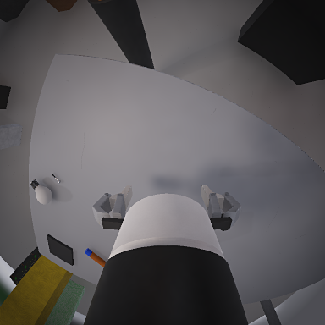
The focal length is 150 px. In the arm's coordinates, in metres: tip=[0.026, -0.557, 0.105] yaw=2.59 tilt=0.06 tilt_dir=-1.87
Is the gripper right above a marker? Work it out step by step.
Marker: pixel (95, 257)
Going straight down, the gripper lands at: (167, 176)
Error right in the image ≈ -0.158 m
Error up in the image ≈ -0.192 m
Image right, in the arm's axes = (cos(yaw), sin(yaw)) = (cos(2.59), sin(2.59)) = (-0.852, 0.524)
Image up, in the arm's axes = (-sin(yaw), cos(yaw)) = (-0.524, -0.852)
Move = error right × image right + error up × image up = -0.158 × (-0.852, 0.524) + (-0.192) × (-0.524, -0.852) = (0.235, 0.081) m
Target = tip + move = (0.026, -0.557) + (0.235, 0.081) = (0.261, -0.476) m
Length of the move = √(0.235² + 0.081²) = 0.249 m
Lined up (within 0.02 m)? 0.249 ≥ 0.02, so no
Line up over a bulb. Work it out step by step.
Bulb: pixel (41, 192)
Going straight down, the gripper lands at: (167, 176)
Error right in the image ≈ -0.232 m
Error up in the image ≈ -0.030 m
Image right, in the arm's axes = (cos(yaw), sin(yaw)) = (cos(2.59), sin(2.59)) = (-0.852, 0.524)
Image up, in the arm's axes = (-sin(yaw), cos(yaw)) = (-0.524, -0.852)
Move = error right × image right + error up × image up = -0.232 × (-0.852, 0.524) + (-0.030) × (-0.524, -0.852) = (0.213, -0.096) m
Target = tip + move = (0.026, -0.557) + (0.213, -0.096) = (0.239, -0.653) m
Length of the move = √(0.213² + (-0.096)²) = 0.234 m
Lined up to begin with (within 0.02 m)? 0.234 ≥ 0.02, so no
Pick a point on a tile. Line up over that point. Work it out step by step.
Tile: pixel (60, 250)
Going straight down, the gripper lands at: (167, 176)
Error right in the image ≈ -0.271 m
Error up in the image ≈ -0.208 m
Image right, in the arm's axes = (cos(yaw), sin(yaw)) = (cos(2.59), sin(2.59)) = (-0.852, 0.524)
Image up, in the arm's axes = (-sin(yaw), cos(yaw)) = (-0.524, -0.852)
Move = error right × image right + error up × image up = -0.271 × (-0.852, 0.524) + (-0.208) × (-0.524, -0.852) = (0.340, 0.035) m
Target = tip + move = (0.026, -0.557) + (0.340, 0.035) = (0.366, -0.522) m
Length of the move = √(0.340² + 0.035²) = 0.342 m
Lined up to begin with (within 0.02 m)? 0.342 ≥ 0.02, so no
